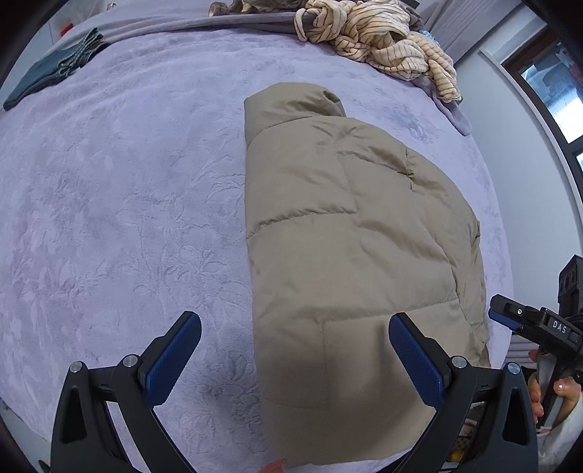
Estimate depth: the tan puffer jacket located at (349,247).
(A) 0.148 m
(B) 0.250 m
A

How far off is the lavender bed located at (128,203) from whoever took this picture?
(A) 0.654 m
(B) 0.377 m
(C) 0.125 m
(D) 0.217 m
D

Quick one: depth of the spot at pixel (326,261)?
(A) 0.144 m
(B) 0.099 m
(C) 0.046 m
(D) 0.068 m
A

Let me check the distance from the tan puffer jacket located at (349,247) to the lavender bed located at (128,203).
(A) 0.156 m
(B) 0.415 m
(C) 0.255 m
C

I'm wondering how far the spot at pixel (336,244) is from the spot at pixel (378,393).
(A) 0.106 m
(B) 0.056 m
A

